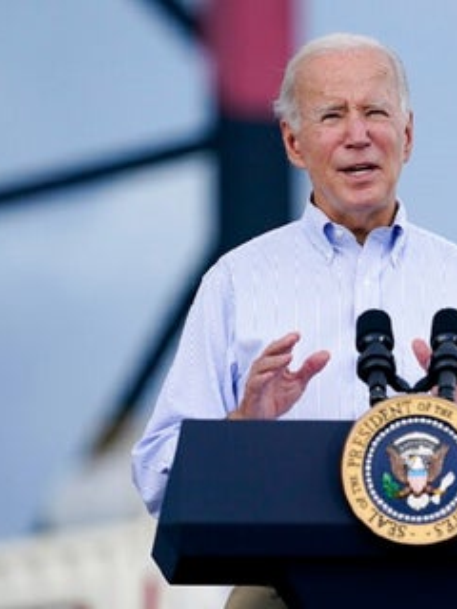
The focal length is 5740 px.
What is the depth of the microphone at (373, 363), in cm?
893.0
